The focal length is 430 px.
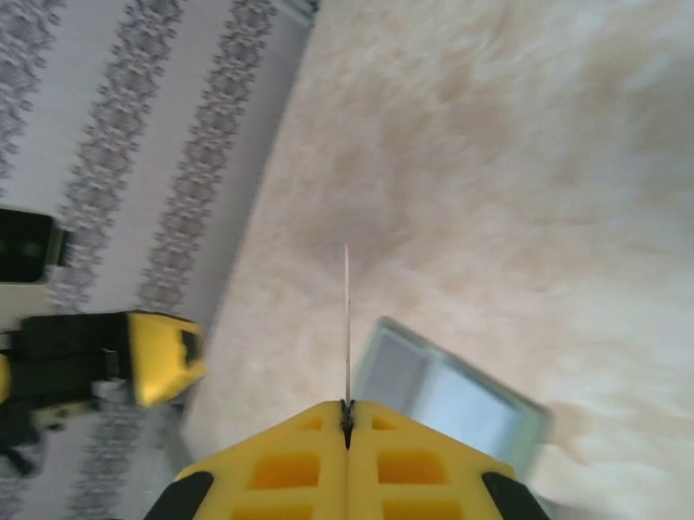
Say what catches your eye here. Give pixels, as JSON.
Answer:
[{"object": "card", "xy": [347, 320]}]

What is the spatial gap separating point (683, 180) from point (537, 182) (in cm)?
8.0

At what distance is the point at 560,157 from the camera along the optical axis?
0.880 ft

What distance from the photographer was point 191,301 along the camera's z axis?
28.27 inches

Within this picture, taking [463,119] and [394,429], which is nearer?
[394,429]

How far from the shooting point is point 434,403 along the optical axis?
28.8cm

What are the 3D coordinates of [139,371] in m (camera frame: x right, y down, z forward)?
(-0.129, 0.066, 0.262)

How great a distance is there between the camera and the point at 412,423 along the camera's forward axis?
3.16 inches

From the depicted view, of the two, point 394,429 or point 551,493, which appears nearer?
point 394,429

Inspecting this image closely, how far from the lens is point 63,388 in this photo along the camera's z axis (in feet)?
0.800

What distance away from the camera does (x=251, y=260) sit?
61.2 cm

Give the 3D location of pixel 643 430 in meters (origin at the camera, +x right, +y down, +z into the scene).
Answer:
(0.140, 0.078, 0.199)

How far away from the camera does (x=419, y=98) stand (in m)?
0.398

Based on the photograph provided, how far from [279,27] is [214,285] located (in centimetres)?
44.9

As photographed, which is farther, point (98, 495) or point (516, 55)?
point (98, 495)

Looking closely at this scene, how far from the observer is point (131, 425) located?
70.1cm

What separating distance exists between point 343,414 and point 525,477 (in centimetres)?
19.9

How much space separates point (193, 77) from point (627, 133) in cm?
61.4
